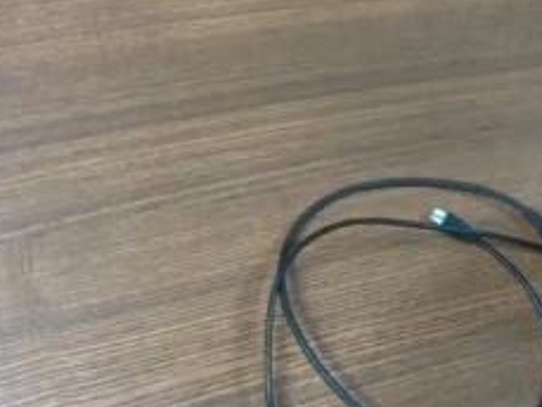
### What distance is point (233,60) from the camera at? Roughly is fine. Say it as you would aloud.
Four hundred sixty-six millimetres.

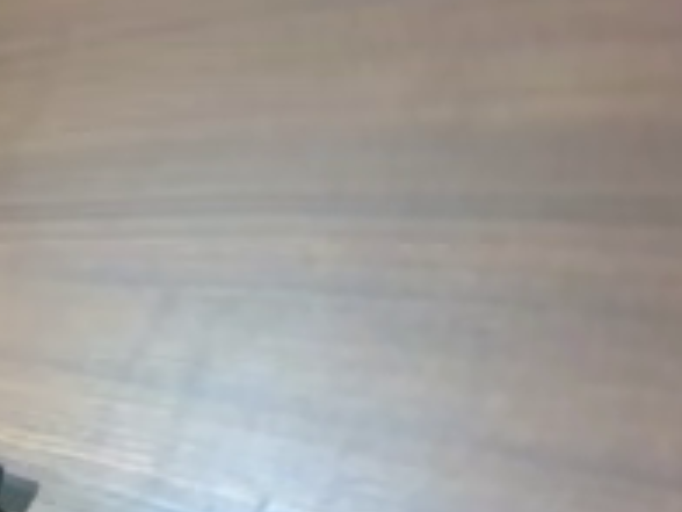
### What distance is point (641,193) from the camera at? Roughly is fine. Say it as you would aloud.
Four hundred seventy-one millimetres.

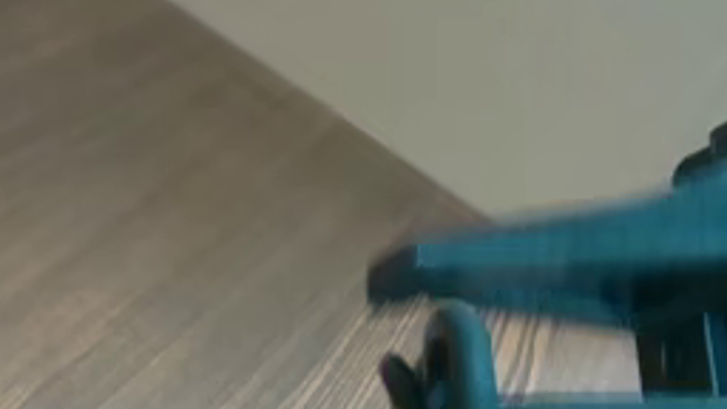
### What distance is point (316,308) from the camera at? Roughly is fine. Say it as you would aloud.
Six hundred sixty-nine millimetres.

